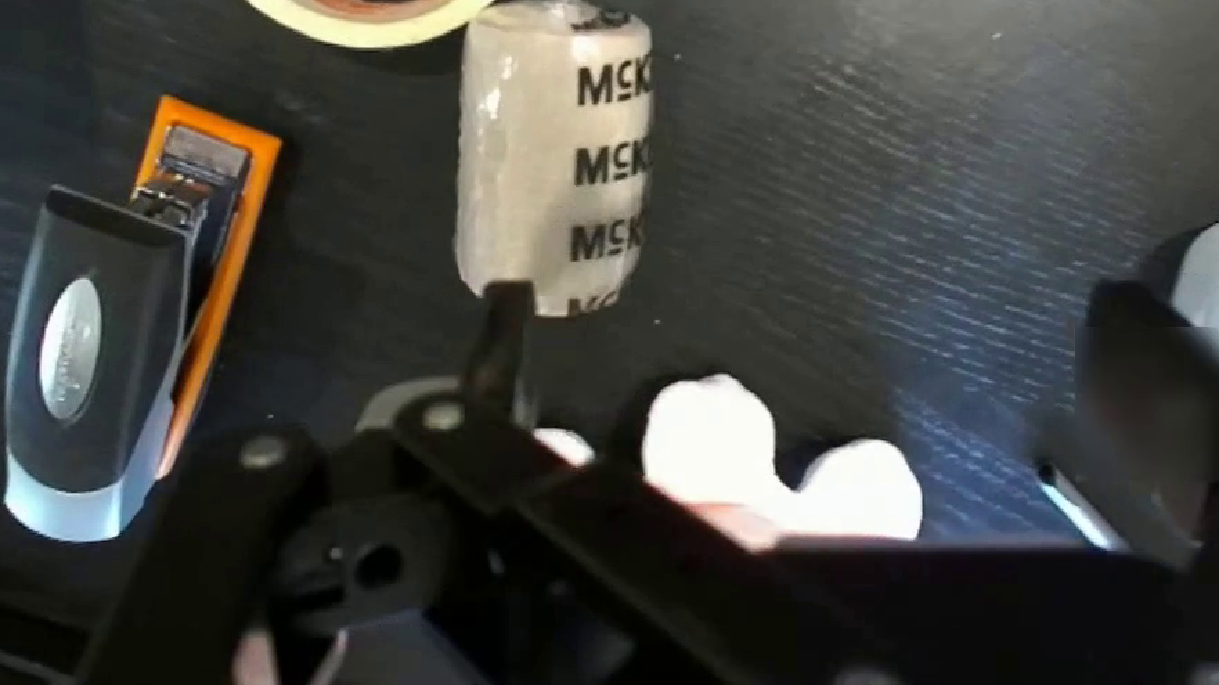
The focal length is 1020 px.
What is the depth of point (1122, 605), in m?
0.089
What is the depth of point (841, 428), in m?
0.344
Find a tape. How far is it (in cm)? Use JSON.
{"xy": [352, 22], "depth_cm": 27.0}
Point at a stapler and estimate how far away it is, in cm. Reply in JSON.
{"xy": [137, 265], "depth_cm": 22.8}
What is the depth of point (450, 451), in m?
0.109
